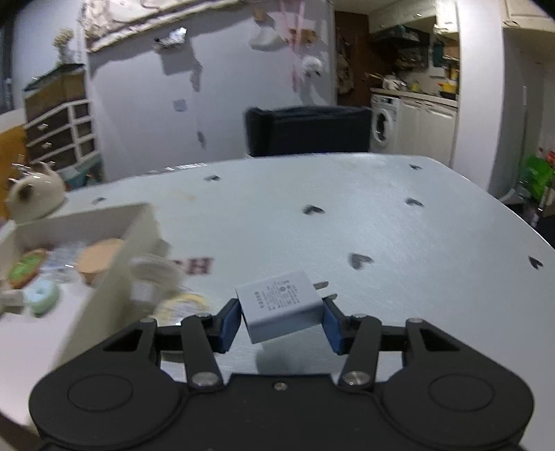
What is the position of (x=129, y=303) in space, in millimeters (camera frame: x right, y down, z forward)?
(-147, 60, 212)

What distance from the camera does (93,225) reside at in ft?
0.92

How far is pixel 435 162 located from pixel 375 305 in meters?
0.50

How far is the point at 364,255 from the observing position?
258mm

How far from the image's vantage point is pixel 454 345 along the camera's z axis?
0.07m

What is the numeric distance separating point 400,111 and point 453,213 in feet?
7.81

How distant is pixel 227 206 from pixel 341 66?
312.8 centimetres

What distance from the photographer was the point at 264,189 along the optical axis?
412mm

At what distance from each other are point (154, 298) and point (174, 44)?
1.11m

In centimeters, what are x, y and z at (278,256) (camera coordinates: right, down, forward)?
(-0.5, 1.6, 26.5)

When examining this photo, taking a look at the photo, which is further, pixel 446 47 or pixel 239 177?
pixel 446 47

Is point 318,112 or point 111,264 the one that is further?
point 318,112

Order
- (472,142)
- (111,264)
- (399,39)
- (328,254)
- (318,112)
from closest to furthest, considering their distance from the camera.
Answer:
(111,264)
(328,254)
(318,112)
(472,142)
(399,39)

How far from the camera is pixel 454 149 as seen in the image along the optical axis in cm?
150.7

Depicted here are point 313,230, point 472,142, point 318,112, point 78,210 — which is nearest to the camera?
point 313,230

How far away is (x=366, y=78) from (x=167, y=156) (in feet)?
9.04

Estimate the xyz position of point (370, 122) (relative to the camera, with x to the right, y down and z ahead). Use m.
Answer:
(0.256, -0.349, 0.676)

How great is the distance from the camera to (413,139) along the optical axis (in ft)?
6.72

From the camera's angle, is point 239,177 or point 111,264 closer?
point 111,264

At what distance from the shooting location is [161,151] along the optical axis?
42.21 inches

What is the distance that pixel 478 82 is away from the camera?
1063 mm

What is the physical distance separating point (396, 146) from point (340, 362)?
105.48 inches

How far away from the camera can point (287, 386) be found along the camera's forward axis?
5.4 cm
